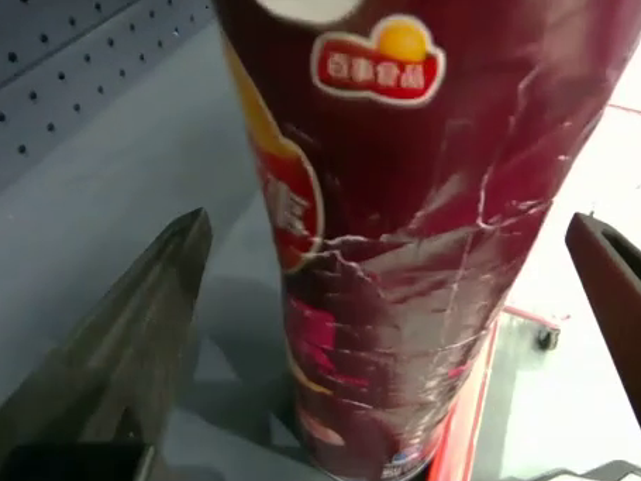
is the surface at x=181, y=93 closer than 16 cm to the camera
No.

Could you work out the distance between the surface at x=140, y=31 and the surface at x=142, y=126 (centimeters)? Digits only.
8.9

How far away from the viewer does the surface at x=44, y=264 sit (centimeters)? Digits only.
27.6

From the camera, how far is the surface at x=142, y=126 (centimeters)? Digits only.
36.1

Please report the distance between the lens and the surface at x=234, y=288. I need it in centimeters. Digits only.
25.8

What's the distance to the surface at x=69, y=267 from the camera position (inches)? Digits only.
10.8

